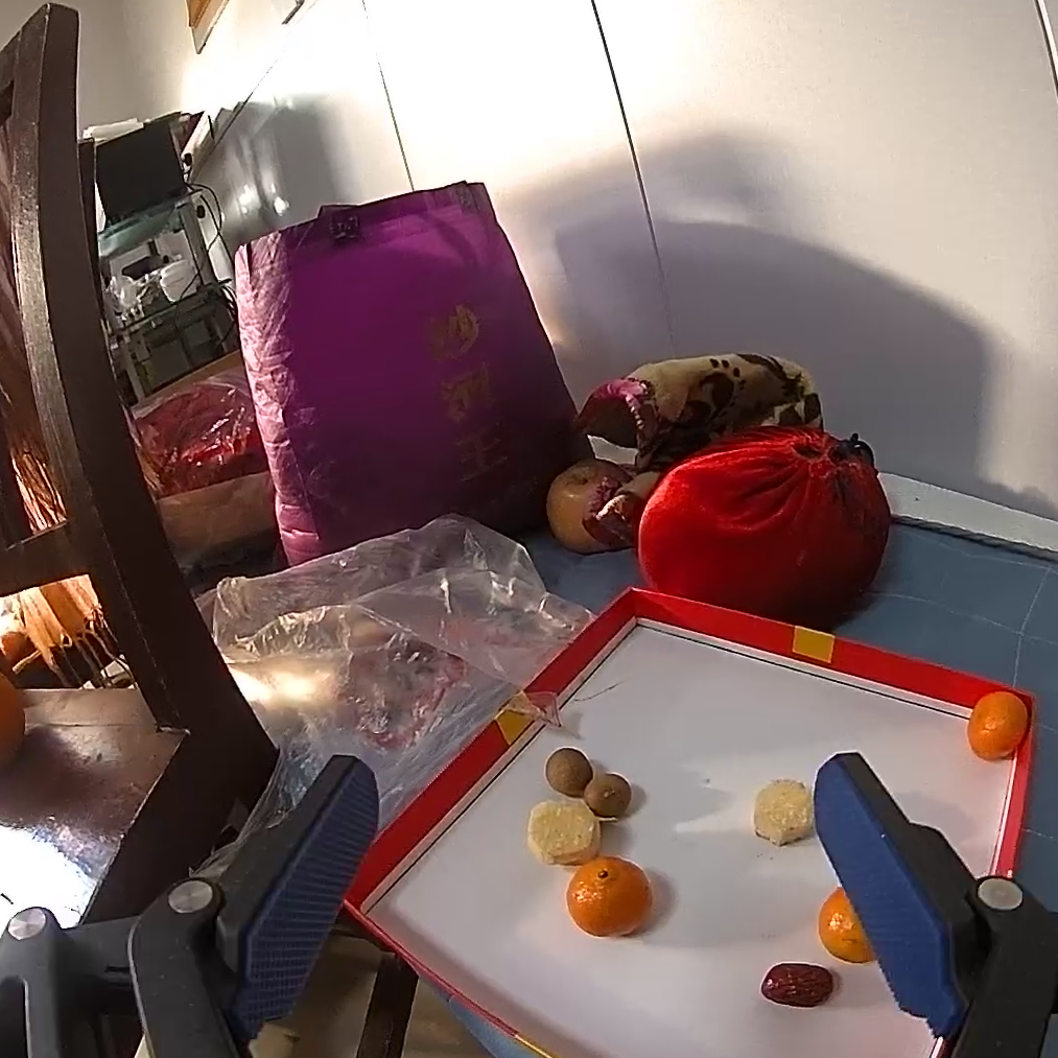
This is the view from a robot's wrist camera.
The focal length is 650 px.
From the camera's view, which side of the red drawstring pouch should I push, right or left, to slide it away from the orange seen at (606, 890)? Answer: Left
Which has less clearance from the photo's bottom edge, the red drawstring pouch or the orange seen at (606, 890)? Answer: The orange
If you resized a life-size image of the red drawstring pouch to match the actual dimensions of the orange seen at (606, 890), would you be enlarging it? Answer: No
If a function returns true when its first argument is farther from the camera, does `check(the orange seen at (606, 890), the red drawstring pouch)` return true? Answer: No
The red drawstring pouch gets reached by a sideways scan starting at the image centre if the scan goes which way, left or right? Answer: Right
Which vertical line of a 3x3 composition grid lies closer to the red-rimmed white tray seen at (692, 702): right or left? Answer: Right
